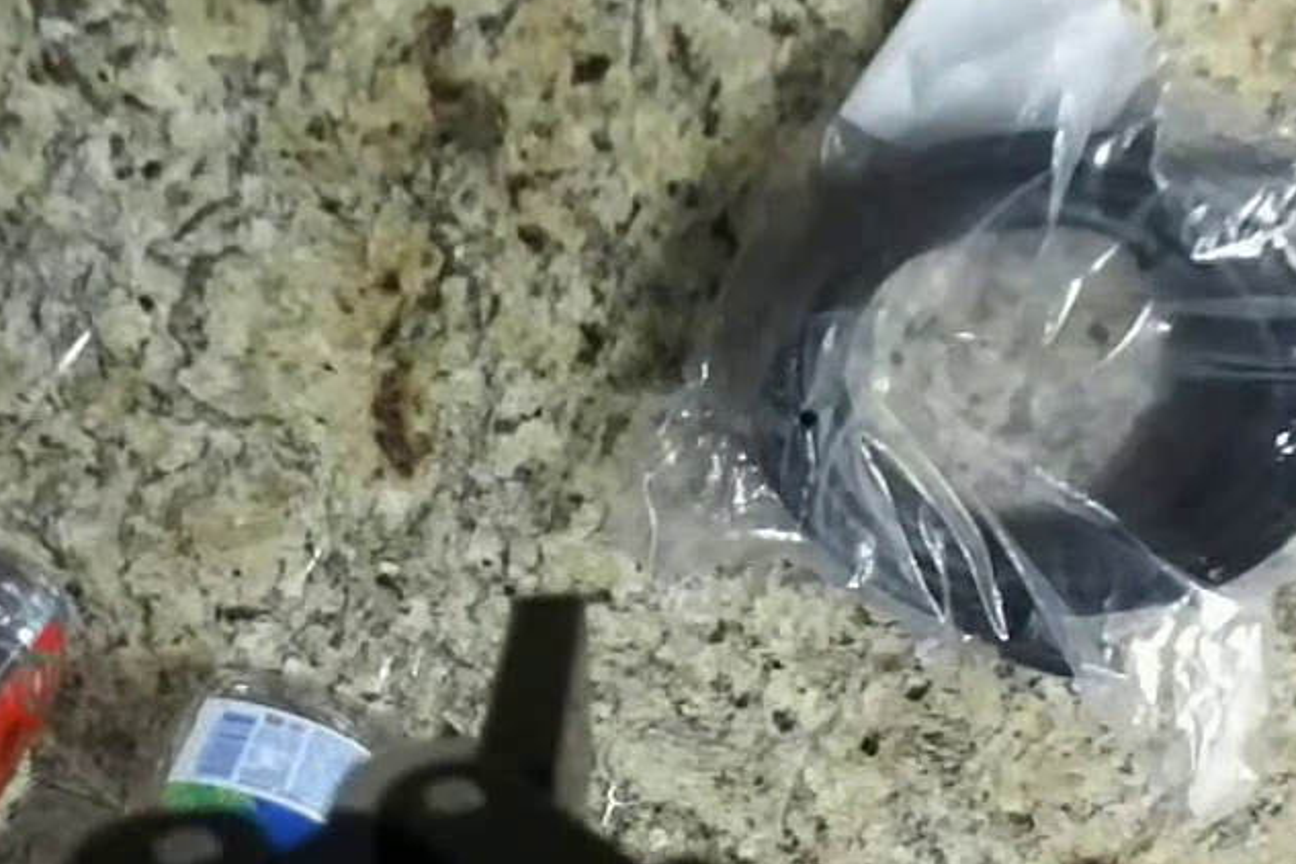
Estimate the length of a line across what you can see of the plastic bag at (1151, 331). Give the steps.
Actual span ≈ 13.0 cm
Endpoints: (977, 642), (1266, 128)
Apparent span = √((1266 - 977)² + (642 - 128)²) = 590 px
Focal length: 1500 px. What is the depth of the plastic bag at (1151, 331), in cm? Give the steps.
Distance from the camera = focal length × actual span / apparent span = 1500 × 13.0 / 590 = 33.1 cm
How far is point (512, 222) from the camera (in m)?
0.335
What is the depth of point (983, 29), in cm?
30.1
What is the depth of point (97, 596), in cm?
40.1
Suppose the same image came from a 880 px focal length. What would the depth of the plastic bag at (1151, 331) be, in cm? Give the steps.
Distance from the camera = focal length × actual span / apparent span = 880 × 13.0 / 590 = 19.4 cm
